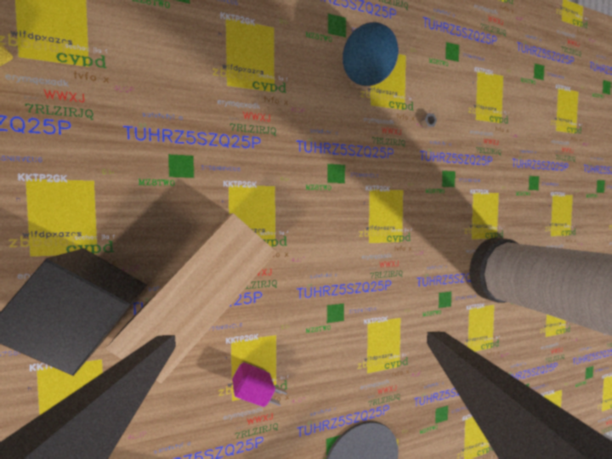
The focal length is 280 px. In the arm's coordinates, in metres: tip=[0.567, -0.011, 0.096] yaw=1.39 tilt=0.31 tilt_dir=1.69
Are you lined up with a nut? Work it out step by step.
Nut: pixel (431, 121)
Going straight down, the gripper lands at: (255, 272)
Error right in the image ≈ 0.227 m
Error up in the image ≈ 0.167 m
Image right, in the arm's axes = (cos(yaw), sin(yaw)) = (cos(1.39), sin(1.39)) = (0.180, 0.984)
Image up, in the arm's axes = (-sin(yaw), cos(yaw)) = (-0.984, 0.180)
Move = error right × image right + error up × image up = 0.227 × (0.180, 0.984) + 0.167 × (-0.984, 0.180) = (-0.123, 0.253) m
Target = tip + move = (0.567, -0.011) + (-0.123, 0.253) = (0.444, 0.242) m
Distance to move = √((-0.123)² + 0.253²) = 0.281 m
Lined up (within 0.02 m)? 0.281 ≥ 0.02, so no
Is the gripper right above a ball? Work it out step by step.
Ball: pixel (370, 53)
Going straight down, the gripper lands at: (255, 272)
Error right in the image ≈ 0.110 m
Error up in the image ≈ 0.204 m
Image right, in the arm's axes = (cos(yaw), sin(yaw)) = (cos(1.39), sin(1.39)) = (0.180, 0.984)
Image up, in the arm's axes = (-sin(yaw), cos(yaw)) = (-0.984, 0.180)
Move = error right × image right + error up × image up = 0.110 × (0.180, 0.984) + 0.204 × (-0.984, 0.180) = (-0.181, 0.145) m
Target = tip + move = (0.567, -0.011) + (-0.181, 0.145) = (0.386, 0.134) m
Distance to move = √((-0.181)² + 0.145²) = 0.232 m
Lined up (within 0.02 m)? 0.232 ≥ 0.02, so no
